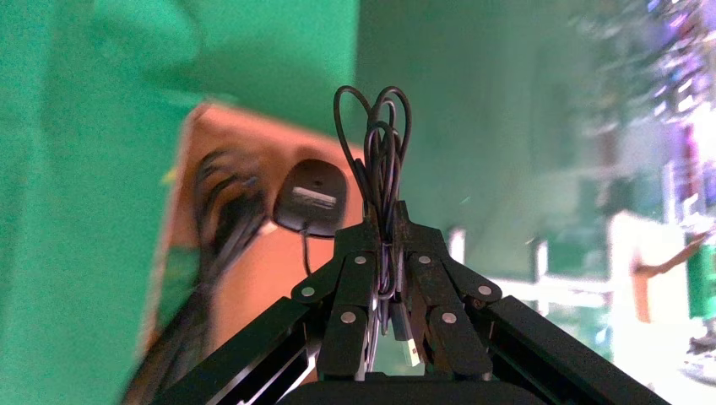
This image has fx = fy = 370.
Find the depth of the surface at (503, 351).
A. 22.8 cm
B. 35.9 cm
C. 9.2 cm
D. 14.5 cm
C. 9.2 cm

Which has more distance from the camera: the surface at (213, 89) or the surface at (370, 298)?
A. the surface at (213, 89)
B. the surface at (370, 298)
A. the surface at (213, 89)

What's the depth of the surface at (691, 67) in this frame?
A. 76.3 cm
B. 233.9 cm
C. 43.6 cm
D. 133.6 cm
B. 233.9 cm

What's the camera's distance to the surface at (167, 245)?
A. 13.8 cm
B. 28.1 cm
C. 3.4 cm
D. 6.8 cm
B. 28.1 cm

